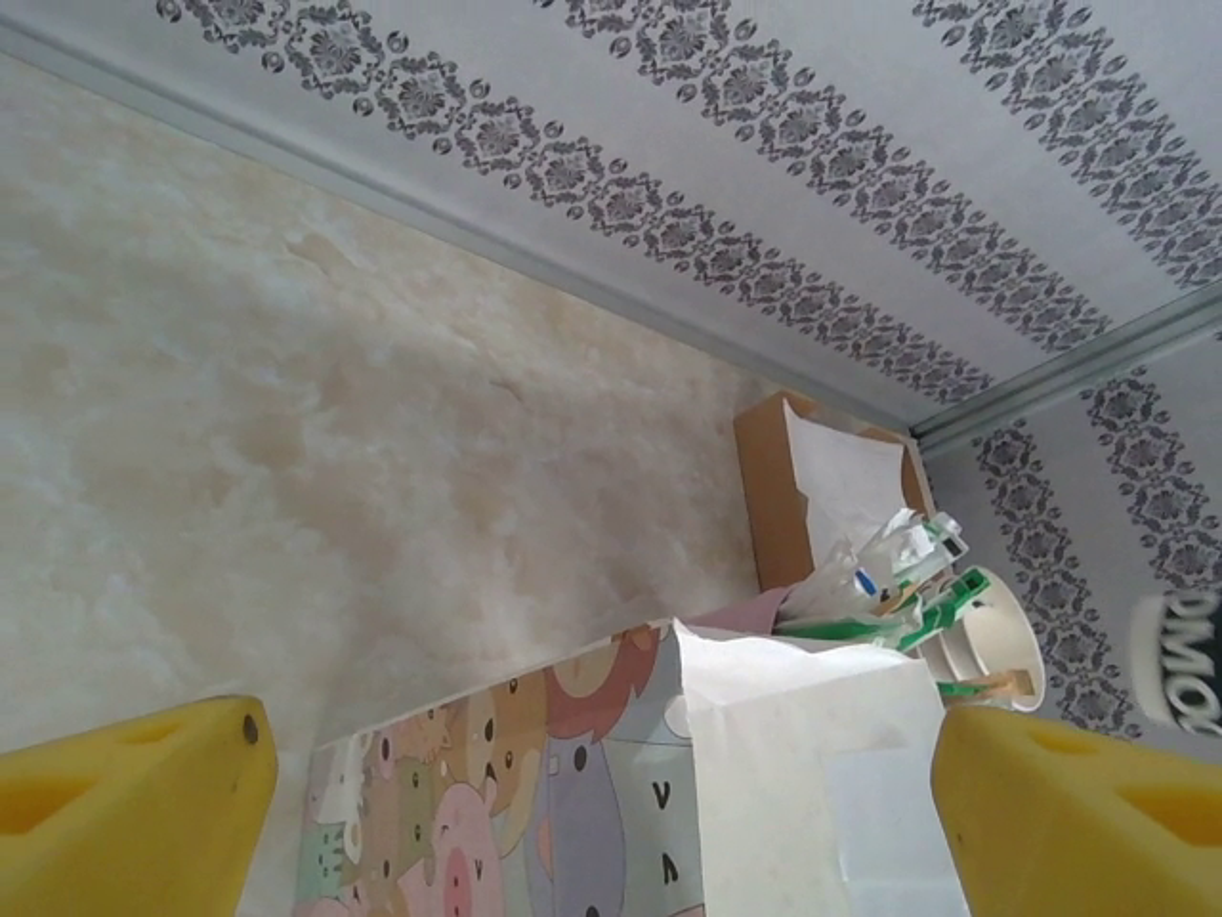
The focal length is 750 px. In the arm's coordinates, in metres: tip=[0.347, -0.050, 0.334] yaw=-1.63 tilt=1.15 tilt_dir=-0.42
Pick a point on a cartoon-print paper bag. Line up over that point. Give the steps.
Cartoon-print paper bag: pixel (676, 772)
Where the gripper would land: (117, 875)
Offset right in the picture ≈ 0.063 m
Offset up in the picture ≈ 0.012 m
Picture right, in the arm's axes = (cos(yaw), sin(yaw)) = (cos(-1.63), sin(-1.63)) = (-0.059, -0.998)
Picture up, in the arm's axes = (-sin(yaw), cos(yaw)) = (0.998, -0.059)
Move = offset right * picture right + offset up * picture up = 0.063 * (-0.059, -0.998) + 0.012 * (0.998, -0.059) = (0.008, -0.064) m
New position = tip + move = (0.347, -0.050) + (0.008, -0.064) = (0.355, -0.114) m
Length of the move = sqrt(0.008^2 + (-0.064)^2) = 0.064 m
Lined up before the move (within 0.02 m)? 0.064 >= 0.02, so no
